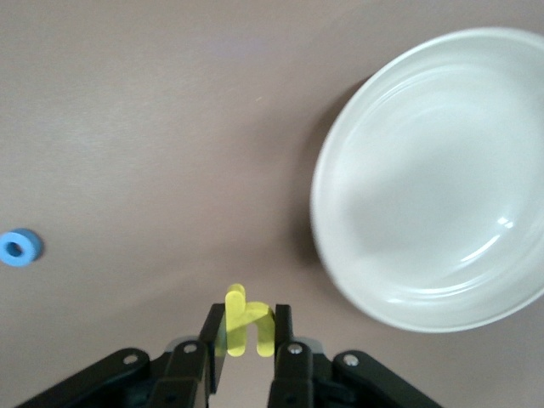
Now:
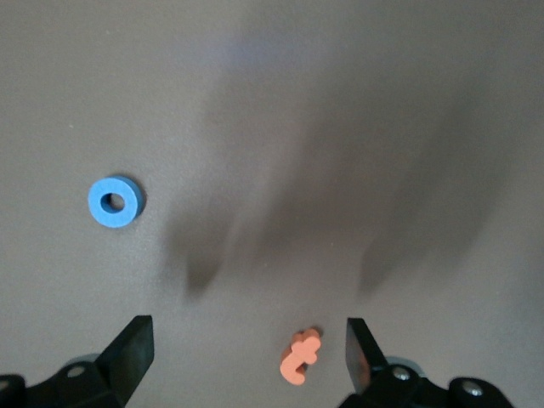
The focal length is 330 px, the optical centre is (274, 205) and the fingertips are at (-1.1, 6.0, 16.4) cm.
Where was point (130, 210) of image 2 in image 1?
[29, 254]
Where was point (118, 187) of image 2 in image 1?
[17, 238]
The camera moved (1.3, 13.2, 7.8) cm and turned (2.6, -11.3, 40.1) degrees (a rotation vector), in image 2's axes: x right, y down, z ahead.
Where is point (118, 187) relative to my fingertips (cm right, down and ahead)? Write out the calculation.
Same point in image 1: (17, 238)
Lens distortion: small
Corrected for the turn = (17, 238) rotated by (-2.6, 11.3, -40.1) degrees = (177, 371)
Disparity in y = 371 - 187 = 184 px
Pixels from centre = 371 - 205 = 166 px
Depth = (focal length × move down - pixels from centre × move ahead) / disparity = (330 × 13.2 - 166 × 7.8) / 184 = (4356 - 1294.8) / 184 = 3061.2 / 184 = 16.6 cm
Right of the camera = (x - centre x) × depth / focal length = (118 - 274) × 16.6 / 330 = -7.8 cm
Down from the camera = (y - centre y) × depth / focal length = (187 - 205) × 16.6 / 330 = -0.9 cm
From the fingertips = (right, down, depth) - fingertips = (-7.8, -0.9, 16.6) - (-1.1, 6.0, 16.4) = (-6.7, -6.9, 0.2) cm
Would closing now pinch that exact spot? no
